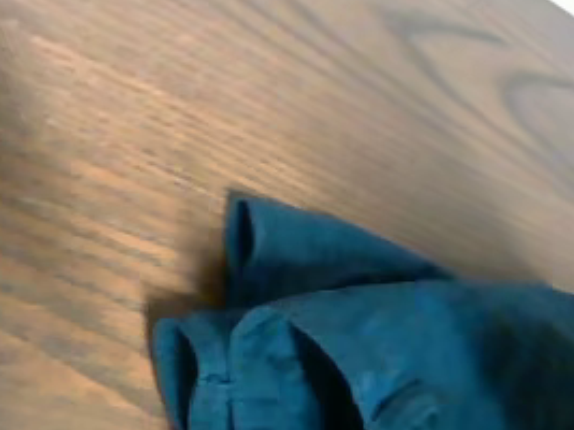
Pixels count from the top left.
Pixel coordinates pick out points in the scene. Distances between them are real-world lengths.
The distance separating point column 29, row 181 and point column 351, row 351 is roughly 13.7 cm.
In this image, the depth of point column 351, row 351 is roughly 25.7 cm.
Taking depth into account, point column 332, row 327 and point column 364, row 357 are 1.5 cm apart.
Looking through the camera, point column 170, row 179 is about 30.2 cm away.
